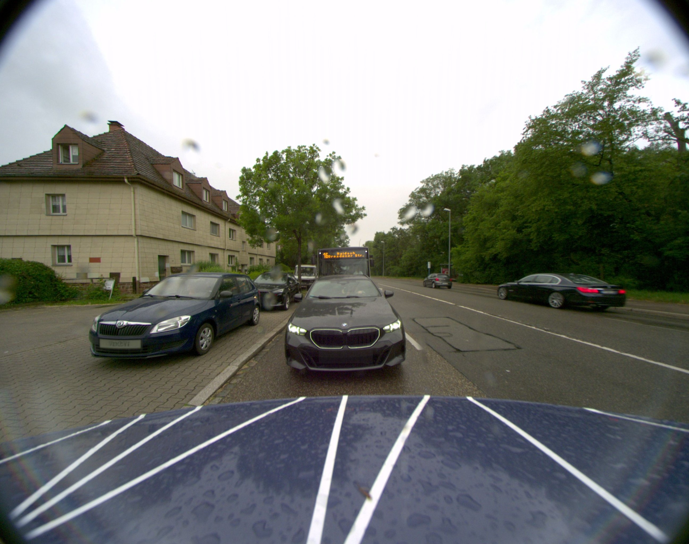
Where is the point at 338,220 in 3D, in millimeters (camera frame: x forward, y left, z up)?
(15556, 496, 3464)

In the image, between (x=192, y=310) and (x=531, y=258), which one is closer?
(x=192, y=310)

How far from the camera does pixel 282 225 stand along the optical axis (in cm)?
1268

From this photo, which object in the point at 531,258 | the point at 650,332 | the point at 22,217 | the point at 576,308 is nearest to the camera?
the point at 650,332

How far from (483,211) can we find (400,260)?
34.2 metres

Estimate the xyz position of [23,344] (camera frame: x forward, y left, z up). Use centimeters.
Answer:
(533, 709, -154)

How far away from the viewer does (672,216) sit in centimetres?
1245

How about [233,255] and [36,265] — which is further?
[233,255]

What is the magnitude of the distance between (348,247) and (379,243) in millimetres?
40587

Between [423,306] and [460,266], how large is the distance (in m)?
25.7

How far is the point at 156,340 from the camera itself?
143 inches

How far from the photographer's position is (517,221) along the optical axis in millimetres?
21535

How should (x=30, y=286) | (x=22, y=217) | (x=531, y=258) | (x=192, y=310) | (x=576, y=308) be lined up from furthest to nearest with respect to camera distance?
(x=531, y=258)
(x=22, y=217)
(x=30, y=286)
(x=576, y=308)
(x=192, y=310)

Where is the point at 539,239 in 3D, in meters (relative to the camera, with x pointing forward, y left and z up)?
(17.02, -13.62, 2.44)

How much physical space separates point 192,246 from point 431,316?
1730cm

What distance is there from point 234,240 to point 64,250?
12805 millimetres

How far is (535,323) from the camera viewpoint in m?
7.30

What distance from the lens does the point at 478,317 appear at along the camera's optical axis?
8.22 m

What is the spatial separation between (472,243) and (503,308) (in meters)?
26.9

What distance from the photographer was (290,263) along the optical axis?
1489 inches

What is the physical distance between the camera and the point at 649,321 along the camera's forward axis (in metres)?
8.03

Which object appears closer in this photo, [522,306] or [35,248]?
[522,306]

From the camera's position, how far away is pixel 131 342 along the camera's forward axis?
347cm
